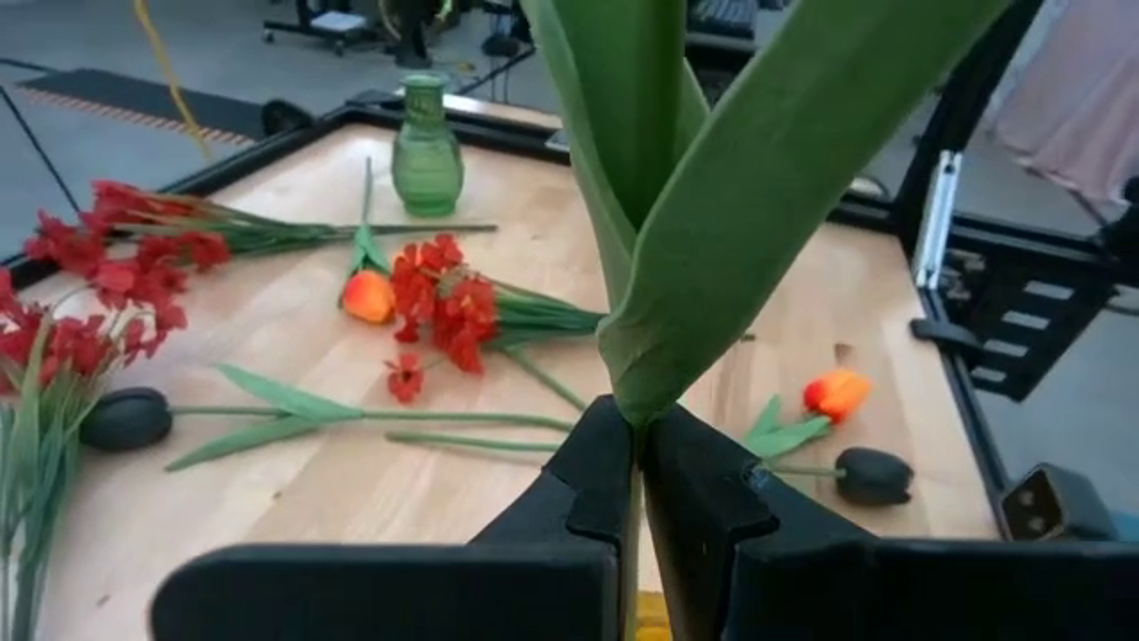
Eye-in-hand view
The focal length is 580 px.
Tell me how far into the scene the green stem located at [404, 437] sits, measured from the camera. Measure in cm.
It's roughly 36.9 centimeters from the lens.

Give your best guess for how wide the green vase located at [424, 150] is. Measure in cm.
Around 6.2 centimeters, I'd say.

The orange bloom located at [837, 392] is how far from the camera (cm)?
Roughly 40.2 centimeters from the viewpoint.

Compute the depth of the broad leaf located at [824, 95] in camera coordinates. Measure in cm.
Close to 6.6 centimeters.

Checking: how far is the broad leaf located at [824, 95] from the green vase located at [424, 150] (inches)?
Close to 21.4 inches.

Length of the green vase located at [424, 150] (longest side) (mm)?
That's around 134 millimeters.

